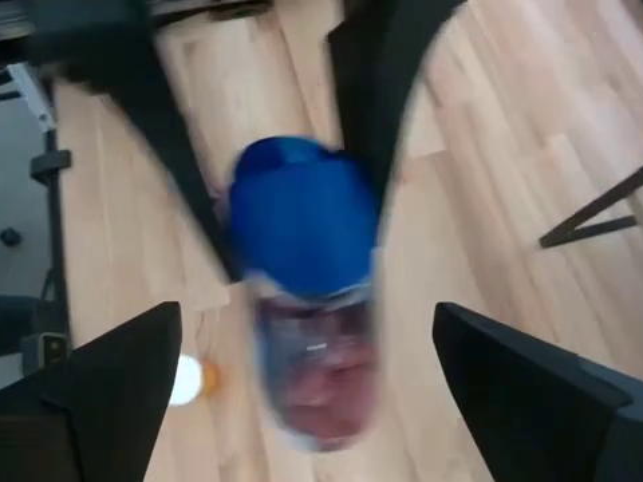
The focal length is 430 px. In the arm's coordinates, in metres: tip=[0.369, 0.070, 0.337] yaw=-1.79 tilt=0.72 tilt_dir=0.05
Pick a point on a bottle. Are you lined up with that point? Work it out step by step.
Bottle: at (302, 268)
Where the gripper would land if lowered vertically: (313, 318)
Gap right in the image: about -0.002 m
Gap up in the image: about 0.012 m
Image right, in the arm's axes = (cos(yaw), sin(yaw)) = (cos(-1.79), sin(-1.79)) = (-0.217, -0.976)
Image up, in the arm's axes = (-sin(yaw), cos(yaw)) = (0.976, -0.217)
Move = gap right * image right + gap up * image up = -0.002 * (-0.217, -0.976) + 0.012 * (0.976, -0.217) = (0.012, -0.001) m
Goal = tip + move = (0.369, 0.070) + (0.012, -0.001) = (0.381, 0.069) m
Length of the move = sqrt(0.012^2 + (-0.001)^2) = 0.012 m
Lined up (within 0.02 m)? 0.012 < 0.02, so yes
